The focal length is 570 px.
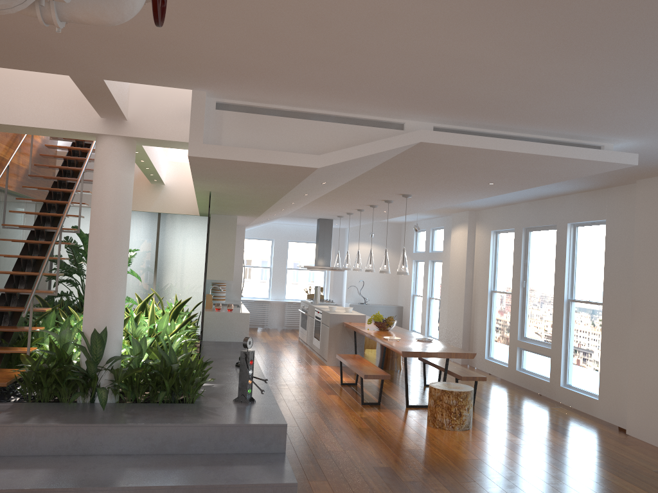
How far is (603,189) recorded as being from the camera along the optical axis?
22.4 ft

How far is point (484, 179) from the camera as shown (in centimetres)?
555

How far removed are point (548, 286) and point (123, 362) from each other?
5655mm

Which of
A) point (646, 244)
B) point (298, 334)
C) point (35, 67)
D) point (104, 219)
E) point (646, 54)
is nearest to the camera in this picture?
point (646, 54)

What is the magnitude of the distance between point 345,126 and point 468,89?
3.28 feet

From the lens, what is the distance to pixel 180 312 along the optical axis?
24.2ft

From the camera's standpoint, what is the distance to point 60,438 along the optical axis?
4021mm

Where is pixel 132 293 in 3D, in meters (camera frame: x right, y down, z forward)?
(-3.06, 0.73, 8.90)

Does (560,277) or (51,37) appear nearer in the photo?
(51,37)

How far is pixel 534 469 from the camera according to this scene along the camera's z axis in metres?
4.75

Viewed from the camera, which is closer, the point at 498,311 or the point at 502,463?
the point at 502,463

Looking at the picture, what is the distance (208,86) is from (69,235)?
6044mm

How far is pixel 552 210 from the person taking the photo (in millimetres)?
7821

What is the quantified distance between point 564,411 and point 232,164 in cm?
524

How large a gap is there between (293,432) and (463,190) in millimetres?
3191

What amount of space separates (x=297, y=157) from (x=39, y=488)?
8.60ft

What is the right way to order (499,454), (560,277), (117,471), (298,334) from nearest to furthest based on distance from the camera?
(117,471)
(499,454)
(560,277)
(298,334)

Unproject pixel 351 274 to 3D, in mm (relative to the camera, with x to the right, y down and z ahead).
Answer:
(531, 669, 13637)

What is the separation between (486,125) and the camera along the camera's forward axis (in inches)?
167

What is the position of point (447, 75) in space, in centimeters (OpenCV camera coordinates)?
(67, -96, 320)

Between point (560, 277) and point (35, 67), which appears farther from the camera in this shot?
point (560, 277)

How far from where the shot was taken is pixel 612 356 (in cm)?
649

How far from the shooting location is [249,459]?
163 inches
